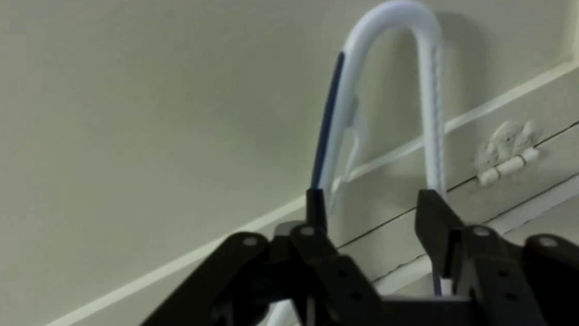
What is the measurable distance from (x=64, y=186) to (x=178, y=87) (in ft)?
0.210

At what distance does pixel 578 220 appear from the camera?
0.266 meters

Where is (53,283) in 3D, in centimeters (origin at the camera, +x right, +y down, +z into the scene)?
(-11.1, 5.7, 18.0)

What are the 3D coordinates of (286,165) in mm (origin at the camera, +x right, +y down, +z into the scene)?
(-1, 1, 184)

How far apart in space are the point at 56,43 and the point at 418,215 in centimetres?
15.7

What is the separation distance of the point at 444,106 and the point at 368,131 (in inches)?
1.68

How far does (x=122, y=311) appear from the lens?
0.195 m

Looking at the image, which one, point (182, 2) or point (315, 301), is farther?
point (182, 2)

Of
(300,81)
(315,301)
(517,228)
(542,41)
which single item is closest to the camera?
(315,301)

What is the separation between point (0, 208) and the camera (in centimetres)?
15.7

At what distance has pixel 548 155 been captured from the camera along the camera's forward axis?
232mm

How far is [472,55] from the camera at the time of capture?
0.184m

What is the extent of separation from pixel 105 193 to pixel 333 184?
4.24 inches

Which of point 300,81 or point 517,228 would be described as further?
point 517,228

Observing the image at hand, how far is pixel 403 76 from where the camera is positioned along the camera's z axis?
0.180 m

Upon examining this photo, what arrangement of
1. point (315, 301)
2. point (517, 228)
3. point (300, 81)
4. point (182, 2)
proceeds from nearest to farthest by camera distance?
point (315, 301) → point (182, 2) → point (300, 81) → point (517, 228)

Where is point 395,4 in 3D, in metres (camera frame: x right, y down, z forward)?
(0.043, -0.065, 0.154)

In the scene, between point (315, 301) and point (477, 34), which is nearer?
point (315, 301)

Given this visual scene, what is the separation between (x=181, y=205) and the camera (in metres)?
0.179

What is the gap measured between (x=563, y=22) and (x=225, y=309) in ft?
0.696

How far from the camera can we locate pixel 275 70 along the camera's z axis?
0.526 ft

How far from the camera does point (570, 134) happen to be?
228 mm

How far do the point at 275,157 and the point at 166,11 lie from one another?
7.7cm
